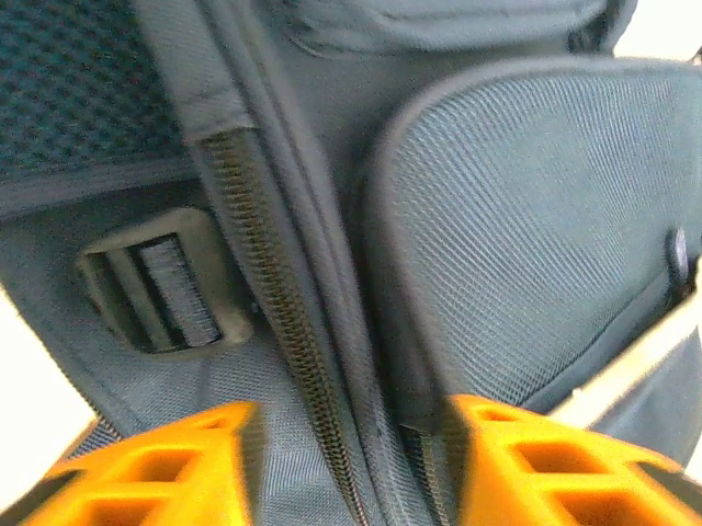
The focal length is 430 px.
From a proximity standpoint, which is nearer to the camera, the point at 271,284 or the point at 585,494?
the point at 585,494

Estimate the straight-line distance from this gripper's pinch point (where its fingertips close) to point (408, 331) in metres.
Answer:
0.023

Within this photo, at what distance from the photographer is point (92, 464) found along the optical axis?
0.065 metres

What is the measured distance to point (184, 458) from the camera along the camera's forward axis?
0.069 m

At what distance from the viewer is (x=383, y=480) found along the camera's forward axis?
0.338ft

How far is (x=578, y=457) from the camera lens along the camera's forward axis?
0.227 feet

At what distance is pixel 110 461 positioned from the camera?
0.218 feet

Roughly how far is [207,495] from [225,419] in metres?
0.018

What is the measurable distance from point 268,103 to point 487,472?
75 mm

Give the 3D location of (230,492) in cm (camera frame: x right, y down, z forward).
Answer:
(-2.1, 4.1, 7.6)

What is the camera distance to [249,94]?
7.9 cm

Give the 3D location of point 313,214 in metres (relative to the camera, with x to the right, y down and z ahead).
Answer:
(-0.007, -0.010, 0.086)

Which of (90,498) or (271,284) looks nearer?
(90,498)

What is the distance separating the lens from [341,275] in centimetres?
9.0

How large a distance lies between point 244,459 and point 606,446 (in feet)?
0.210

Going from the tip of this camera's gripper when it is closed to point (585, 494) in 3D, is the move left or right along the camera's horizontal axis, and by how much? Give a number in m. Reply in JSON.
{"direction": "right", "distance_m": 0.030}

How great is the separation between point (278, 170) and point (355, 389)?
0.047 metres

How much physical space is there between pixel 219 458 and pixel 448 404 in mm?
48

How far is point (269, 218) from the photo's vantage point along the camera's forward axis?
0.084 meters

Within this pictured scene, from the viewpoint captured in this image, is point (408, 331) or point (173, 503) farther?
point (408, 331)

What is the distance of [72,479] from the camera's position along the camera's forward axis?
61 mm

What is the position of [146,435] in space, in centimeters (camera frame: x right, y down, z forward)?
(-3.5, 3.0, 7.4)

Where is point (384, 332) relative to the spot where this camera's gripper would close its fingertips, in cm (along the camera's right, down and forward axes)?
(0.7, -1.8, 0.9)

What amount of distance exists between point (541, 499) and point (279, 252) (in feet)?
0.195
